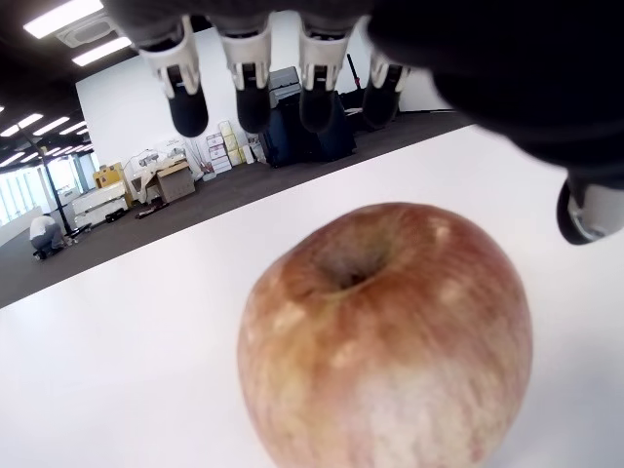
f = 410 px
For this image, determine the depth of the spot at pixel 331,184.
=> 0.507 m.
